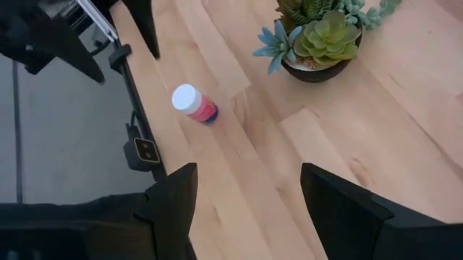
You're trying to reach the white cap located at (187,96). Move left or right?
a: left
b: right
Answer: a: left
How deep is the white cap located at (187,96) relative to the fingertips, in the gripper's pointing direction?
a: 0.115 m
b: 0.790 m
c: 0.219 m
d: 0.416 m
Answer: c: 0.219 m
